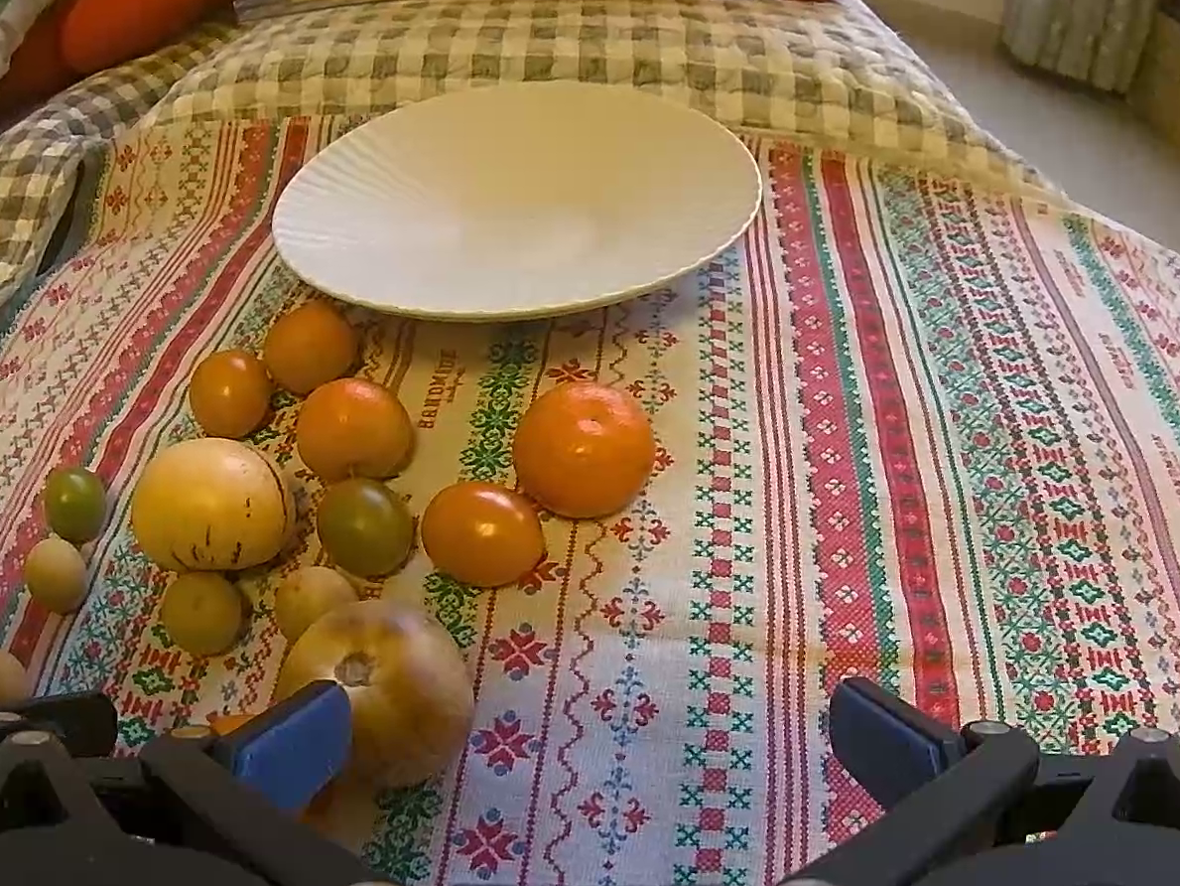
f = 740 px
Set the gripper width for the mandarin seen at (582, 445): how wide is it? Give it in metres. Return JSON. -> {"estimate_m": 0.044}
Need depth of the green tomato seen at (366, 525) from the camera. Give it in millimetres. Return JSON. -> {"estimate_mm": 217}
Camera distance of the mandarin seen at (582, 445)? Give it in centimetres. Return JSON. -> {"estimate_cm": 21.9}
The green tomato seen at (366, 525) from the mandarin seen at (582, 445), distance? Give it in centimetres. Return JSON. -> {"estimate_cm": 7.0}
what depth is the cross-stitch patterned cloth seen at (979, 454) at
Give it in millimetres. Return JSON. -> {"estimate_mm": 261}
